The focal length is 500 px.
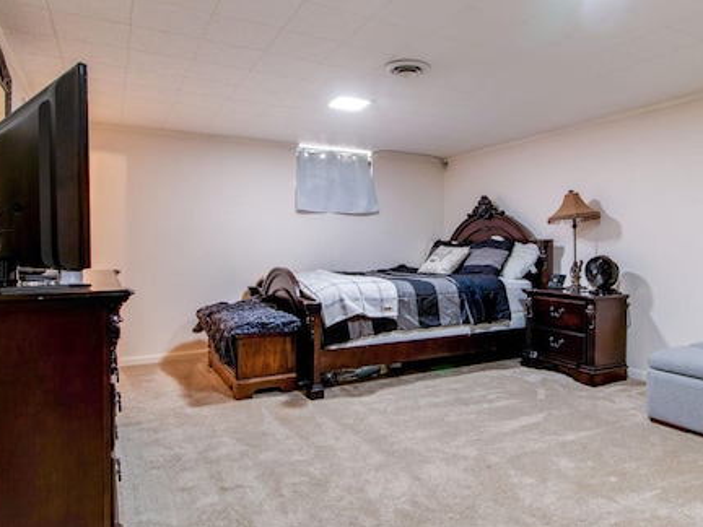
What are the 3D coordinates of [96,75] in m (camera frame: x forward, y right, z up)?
(3.50, -1.69, 1.26)

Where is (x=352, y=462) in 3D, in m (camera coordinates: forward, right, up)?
(2.65, 0.01, -1.04)

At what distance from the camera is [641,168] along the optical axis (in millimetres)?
4033

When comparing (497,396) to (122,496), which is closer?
(122,496)

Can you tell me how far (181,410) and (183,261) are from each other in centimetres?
205

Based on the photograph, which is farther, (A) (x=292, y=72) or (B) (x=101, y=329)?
(A) (x=292, y=72)

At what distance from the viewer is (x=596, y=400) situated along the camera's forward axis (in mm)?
3544

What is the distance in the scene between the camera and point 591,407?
11.2ft

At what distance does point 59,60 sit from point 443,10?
8.02 feet

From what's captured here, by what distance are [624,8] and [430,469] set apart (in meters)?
2.46

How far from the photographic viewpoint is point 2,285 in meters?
1.90

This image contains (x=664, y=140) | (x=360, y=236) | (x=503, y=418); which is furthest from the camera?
(x=360, y=236)

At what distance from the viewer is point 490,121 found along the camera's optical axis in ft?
14.8

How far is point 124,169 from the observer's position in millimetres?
4998

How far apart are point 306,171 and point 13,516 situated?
4535 mm

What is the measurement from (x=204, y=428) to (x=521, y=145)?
163 inches

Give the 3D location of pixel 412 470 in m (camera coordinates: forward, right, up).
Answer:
(2.52, 0.31, -1.04)

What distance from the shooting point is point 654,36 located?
102 inches

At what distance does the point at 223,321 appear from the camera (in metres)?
4.05

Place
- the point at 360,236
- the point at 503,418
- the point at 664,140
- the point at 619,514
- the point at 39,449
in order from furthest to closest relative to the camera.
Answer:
the point at 360,236, the point at 664,140, the point at 503,418, the point at 619,514, the point at 39,449

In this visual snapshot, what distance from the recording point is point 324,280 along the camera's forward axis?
14.2 feet

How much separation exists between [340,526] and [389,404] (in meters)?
1.57

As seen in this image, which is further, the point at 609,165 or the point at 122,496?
the point at 609,165
